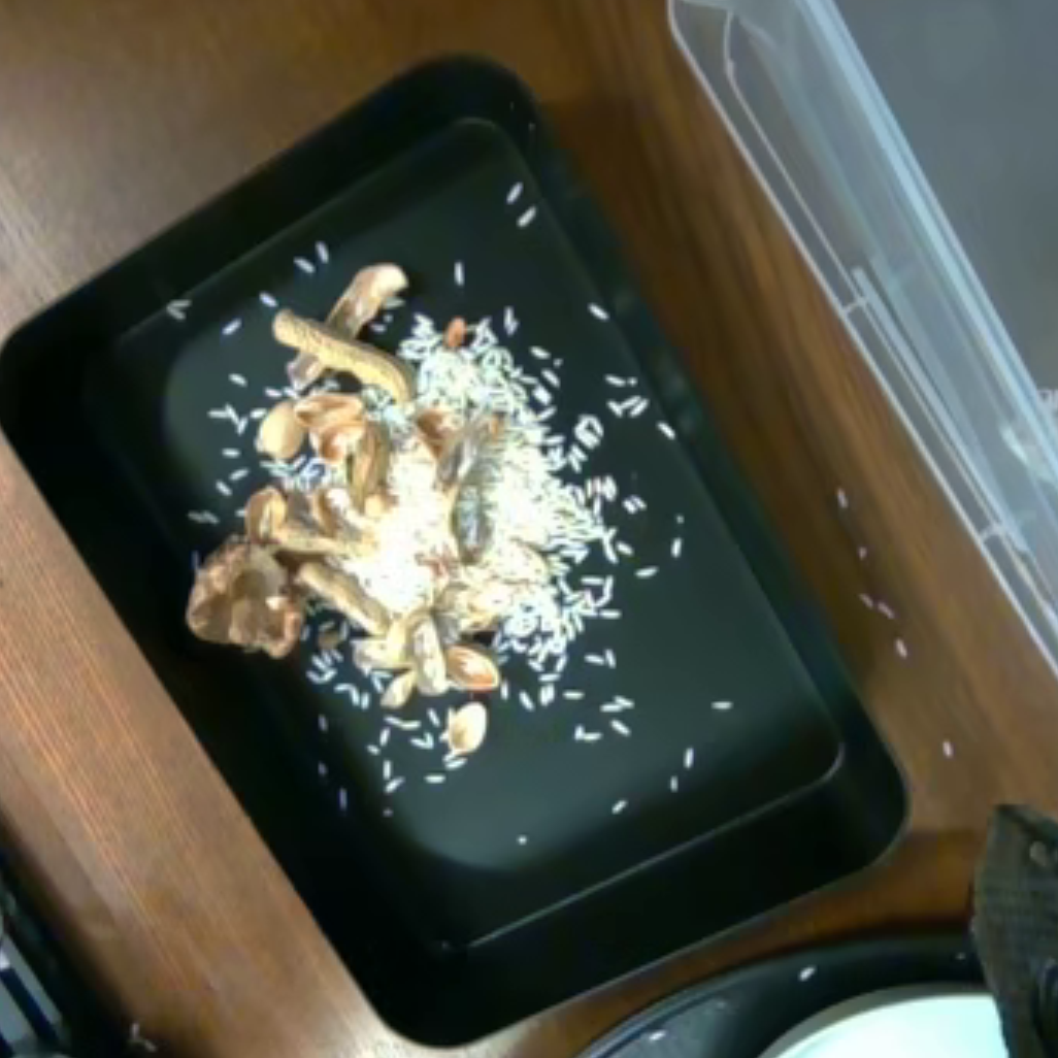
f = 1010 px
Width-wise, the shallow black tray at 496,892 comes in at 19.3 centimeters.
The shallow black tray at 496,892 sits 36.4 centimeters from the camera.
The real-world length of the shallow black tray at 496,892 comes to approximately 28.2 centimeters.
